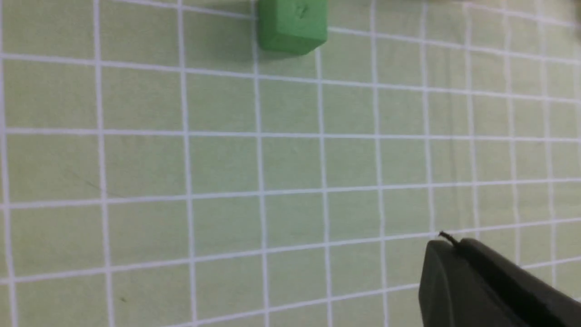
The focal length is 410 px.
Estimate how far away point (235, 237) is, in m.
0.278
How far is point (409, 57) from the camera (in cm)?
34.3
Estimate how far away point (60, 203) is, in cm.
23.6
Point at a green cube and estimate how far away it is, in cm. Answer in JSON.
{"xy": [292, 25], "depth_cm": 25.7}
